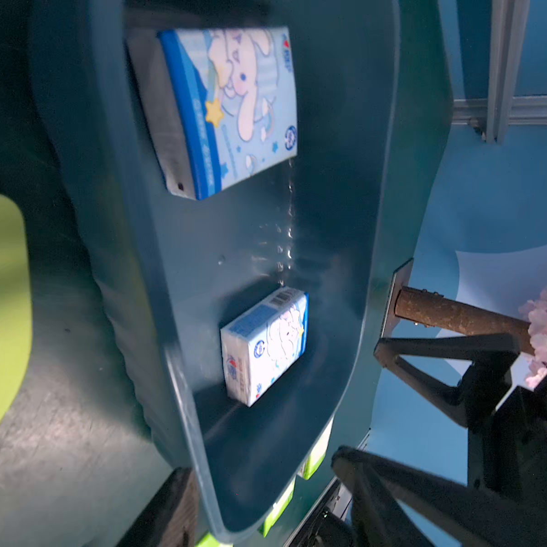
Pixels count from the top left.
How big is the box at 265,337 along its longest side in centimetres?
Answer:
8.2
